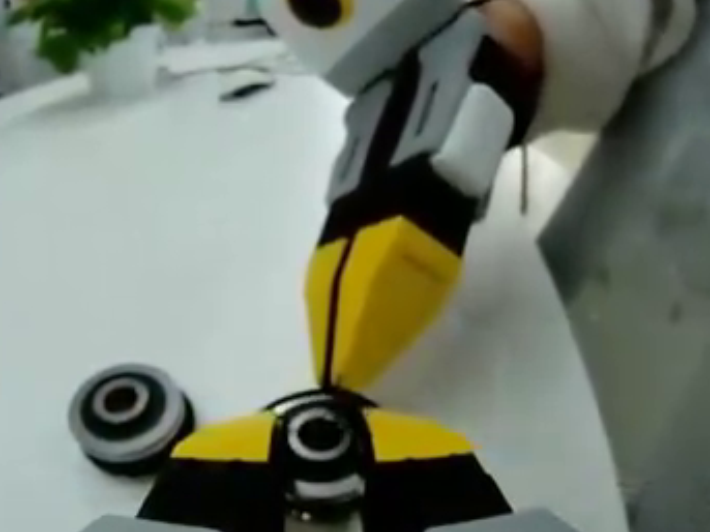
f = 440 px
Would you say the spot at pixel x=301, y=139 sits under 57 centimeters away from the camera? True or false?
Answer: True
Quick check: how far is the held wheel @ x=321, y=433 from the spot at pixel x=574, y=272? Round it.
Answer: About 20 centimeters, straight-line.
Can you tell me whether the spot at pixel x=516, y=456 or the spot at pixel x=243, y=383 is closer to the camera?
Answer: The spot at pixel x=516, y=456 is the nearer one.
